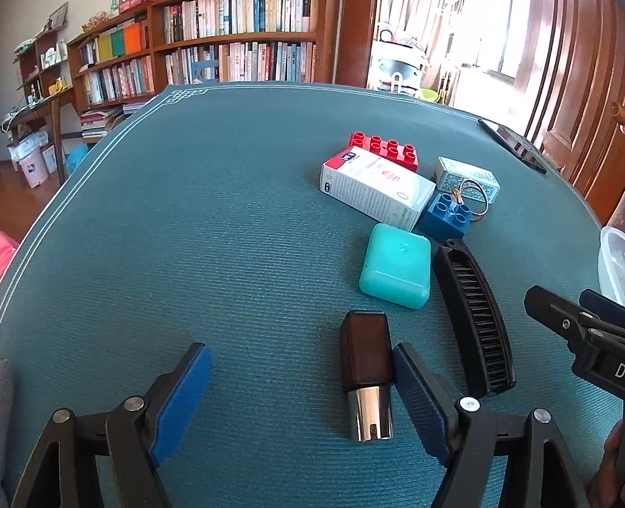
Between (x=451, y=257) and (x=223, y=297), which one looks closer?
(x=223, y=297)

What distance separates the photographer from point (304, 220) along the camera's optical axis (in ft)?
0.614

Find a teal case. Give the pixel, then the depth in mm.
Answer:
(397, 264), 148 mm

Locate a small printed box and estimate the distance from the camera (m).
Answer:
(464,173), 0.217 m

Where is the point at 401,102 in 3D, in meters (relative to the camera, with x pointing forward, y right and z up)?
(0.425, 0.158, 0.269)

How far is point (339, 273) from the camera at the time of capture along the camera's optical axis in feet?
0.524

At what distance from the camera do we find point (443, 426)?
6.2cm

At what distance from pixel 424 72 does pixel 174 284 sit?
4.802 m

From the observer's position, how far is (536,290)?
121mm

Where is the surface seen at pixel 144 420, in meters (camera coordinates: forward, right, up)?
(0.059, -0.049, -0.047)

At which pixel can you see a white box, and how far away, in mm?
(374, 187), 179 mm

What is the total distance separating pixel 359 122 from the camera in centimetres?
32.2

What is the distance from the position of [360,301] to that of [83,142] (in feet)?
6.841

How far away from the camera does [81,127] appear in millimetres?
1232

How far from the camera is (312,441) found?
0.098 m

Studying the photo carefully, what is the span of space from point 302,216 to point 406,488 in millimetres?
171

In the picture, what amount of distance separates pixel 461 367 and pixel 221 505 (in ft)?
0.437

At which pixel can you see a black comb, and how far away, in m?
(475, 314), 0.134 m

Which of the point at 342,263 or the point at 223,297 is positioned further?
the point at 342,263

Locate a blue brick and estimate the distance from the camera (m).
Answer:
(445, 213), 0.179 m

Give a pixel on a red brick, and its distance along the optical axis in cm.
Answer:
(384, 150), 23.2 cm

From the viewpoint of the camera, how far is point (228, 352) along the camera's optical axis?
4.80 inches

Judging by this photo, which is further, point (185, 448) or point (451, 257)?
point (451, 257)
